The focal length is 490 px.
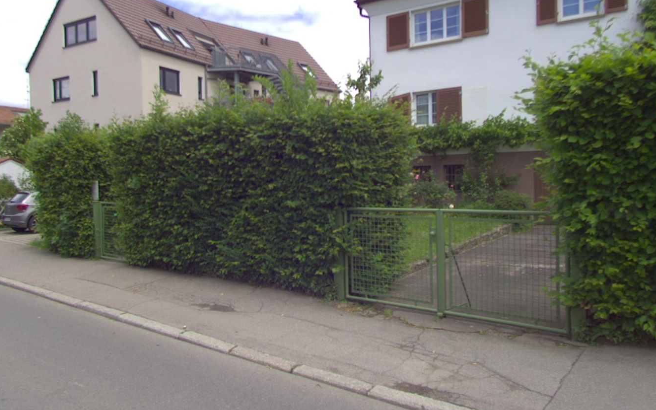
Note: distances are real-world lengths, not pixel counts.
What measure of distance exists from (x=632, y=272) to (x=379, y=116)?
3.16 m

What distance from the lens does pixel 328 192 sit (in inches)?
245

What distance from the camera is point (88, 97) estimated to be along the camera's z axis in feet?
83.2

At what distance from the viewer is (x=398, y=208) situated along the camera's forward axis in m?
7.01

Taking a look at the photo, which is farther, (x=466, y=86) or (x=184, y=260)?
(x=466, y=86)

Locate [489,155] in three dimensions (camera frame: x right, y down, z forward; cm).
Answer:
(515, -157, 1631)

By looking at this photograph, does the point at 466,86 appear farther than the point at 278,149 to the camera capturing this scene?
Yes

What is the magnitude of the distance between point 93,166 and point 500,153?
1243cm

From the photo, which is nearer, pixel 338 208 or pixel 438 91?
pixel 338 208

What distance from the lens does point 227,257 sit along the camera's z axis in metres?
7.38

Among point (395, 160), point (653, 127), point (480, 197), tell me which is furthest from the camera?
point (480, 197)

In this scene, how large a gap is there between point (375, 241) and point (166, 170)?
3.74 m

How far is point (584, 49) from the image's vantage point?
461 cm

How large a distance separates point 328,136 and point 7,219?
14081 mm

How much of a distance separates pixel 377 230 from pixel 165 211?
3.71 metres

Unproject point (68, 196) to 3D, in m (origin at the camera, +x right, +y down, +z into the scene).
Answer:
(-5.53, -0.16, 10.03)

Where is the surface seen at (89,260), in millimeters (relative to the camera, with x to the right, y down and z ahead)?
(-4928, 1126, 9806)

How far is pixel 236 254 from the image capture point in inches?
280

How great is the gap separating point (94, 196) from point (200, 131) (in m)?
4.51

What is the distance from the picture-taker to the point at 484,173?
51.7 ft

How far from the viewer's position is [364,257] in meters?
6.42

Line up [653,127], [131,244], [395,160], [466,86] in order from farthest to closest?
[466,86], [131,244], [395,160], [653,127]

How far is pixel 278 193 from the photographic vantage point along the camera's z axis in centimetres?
668
